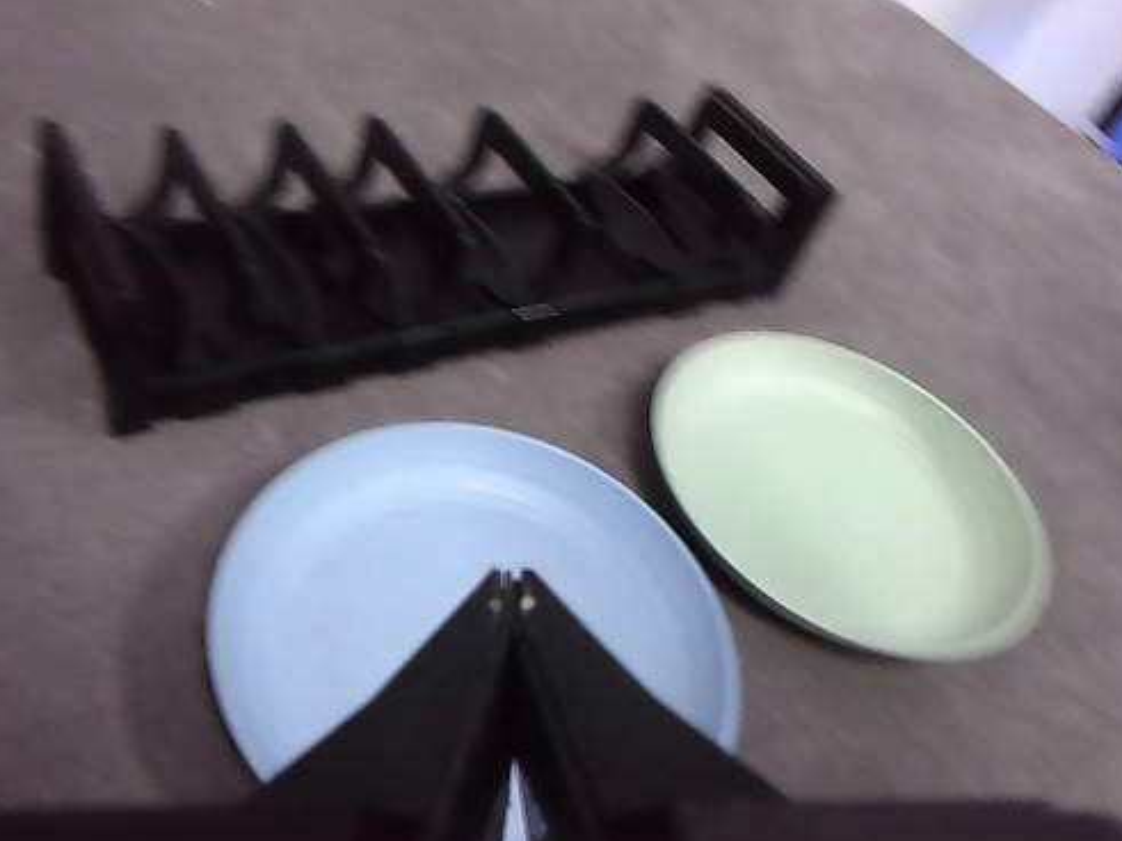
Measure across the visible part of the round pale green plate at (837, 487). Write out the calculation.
Actual size ≈ 20.4 cm
Opposite edges: (670, 364), (1026, 631)
Apparent size = sqrt((1026 - 670)^2 + (631 - 364)^2) = 445 px
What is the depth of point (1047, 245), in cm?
77.7
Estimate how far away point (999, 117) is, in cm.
92.8
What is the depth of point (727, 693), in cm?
39.7
